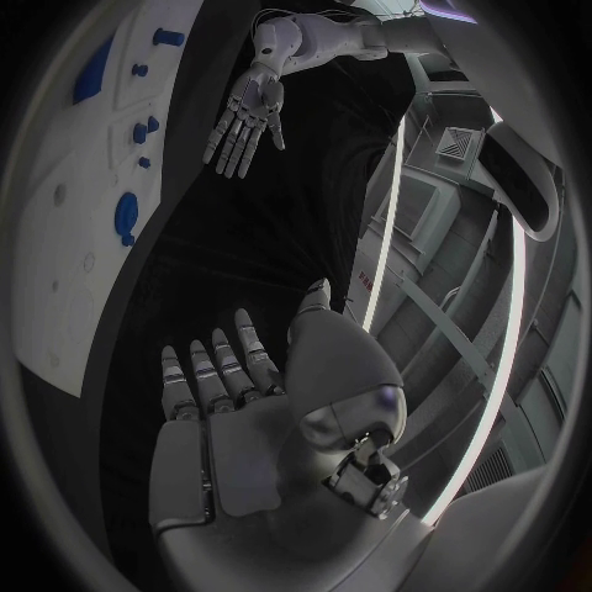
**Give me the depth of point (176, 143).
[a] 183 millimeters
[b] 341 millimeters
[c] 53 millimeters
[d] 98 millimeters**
[b] 341 millimeters

